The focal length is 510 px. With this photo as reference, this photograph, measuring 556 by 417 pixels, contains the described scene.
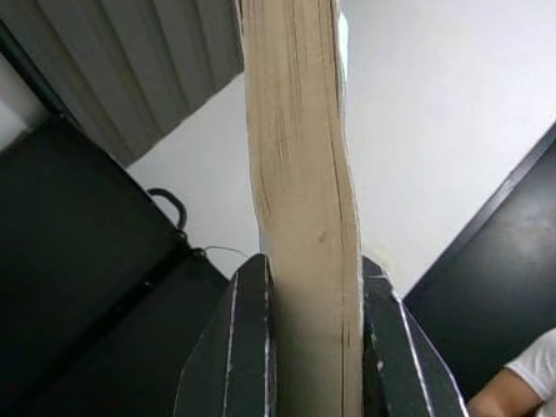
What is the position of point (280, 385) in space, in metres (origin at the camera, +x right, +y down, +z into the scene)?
(0.000, 0.028, 0.081)

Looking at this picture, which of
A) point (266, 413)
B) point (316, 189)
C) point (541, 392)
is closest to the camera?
point (266, 413)

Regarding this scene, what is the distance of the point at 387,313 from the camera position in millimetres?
79

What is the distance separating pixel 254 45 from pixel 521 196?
52.77 inches

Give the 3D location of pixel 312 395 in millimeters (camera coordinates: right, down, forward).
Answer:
(5, 29, 78)

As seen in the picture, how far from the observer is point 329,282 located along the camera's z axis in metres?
0.080

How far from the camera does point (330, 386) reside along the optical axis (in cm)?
7.7

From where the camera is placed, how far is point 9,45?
89.9 cm

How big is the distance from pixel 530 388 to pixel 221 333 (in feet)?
3.075

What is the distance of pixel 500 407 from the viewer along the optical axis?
85.4 cm

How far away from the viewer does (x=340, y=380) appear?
7.7cm

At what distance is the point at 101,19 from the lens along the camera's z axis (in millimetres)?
1025

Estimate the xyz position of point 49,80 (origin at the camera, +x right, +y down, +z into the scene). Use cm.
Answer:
(-46.9, -26.3, 102.0)

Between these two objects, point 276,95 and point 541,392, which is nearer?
point 276,95

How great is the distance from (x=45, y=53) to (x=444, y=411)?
1.077 meters

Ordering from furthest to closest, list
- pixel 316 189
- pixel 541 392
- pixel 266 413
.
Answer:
pixel 541 392
pixel 316 189
pixel 266 413

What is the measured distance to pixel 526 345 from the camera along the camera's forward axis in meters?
1.152

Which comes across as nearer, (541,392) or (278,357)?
(278,357)

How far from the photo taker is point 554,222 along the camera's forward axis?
125.9 centimetres

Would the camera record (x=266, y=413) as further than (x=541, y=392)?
No

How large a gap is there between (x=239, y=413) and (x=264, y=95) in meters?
0.057
